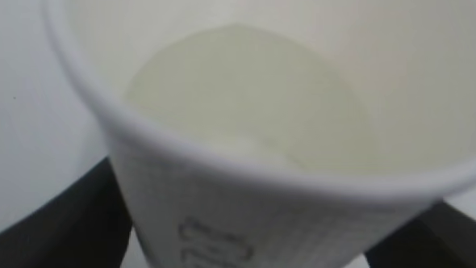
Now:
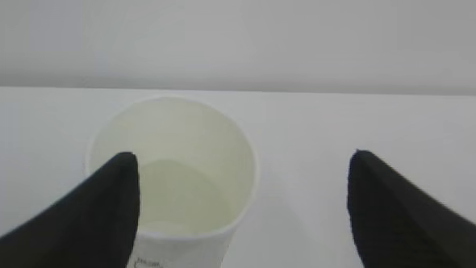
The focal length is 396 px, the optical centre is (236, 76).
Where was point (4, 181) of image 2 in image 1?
[10, 64]
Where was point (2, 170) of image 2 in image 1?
[8, 50]
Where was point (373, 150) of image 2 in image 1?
out of view
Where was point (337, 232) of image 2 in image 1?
out of view
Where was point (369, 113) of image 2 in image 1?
out of view
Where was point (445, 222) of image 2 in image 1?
on the gripper
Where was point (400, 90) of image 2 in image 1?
out of view
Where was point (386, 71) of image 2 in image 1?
out of view
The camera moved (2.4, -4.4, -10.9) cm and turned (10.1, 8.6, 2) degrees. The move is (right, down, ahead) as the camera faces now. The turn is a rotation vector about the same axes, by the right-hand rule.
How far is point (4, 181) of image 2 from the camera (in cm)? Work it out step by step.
Match in image 1: (10, 64)
Lens distortion: small
Without the rotation = (10, 64) rotated by (-10.1, -8.6, -2) degrees = (-80, 147)
Disparity in x = -80 - 4 = -84 px
Pixels from centre = -80 - 236 = -316 px
Depth = (focal length × move right - pixels from centre × move ahead) / disparity = (396 × 2.4 - (-316) × (-10.9)) / (-84) = (950.4 - 3444.4) / (-84) = -2494 / (-84) = 29.7 cm
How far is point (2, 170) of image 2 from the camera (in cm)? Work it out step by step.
Match in image 1: (8, 50)
Lens distortion: small
Without the rotation = (8, 50) rotated by (-10.1, -8.6, -2) degrees = (-81, 131)
Disparity in x = -81 - 2 = -83 px
Pixels from centre = -81 - 236 = -317 px
Depth = (focal length × move right - pixels from centre × move ahead) / disparity = (396 × 2.4 - (-317) × (-10.9)) / (-83) = (950.4 - 3455.3) / (-83) = -2504.9 / (-83) = 30.2 cm
